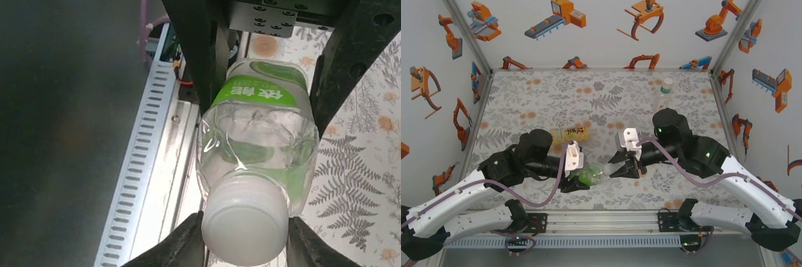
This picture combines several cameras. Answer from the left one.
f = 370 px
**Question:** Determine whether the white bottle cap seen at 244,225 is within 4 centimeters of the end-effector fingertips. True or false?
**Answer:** True.

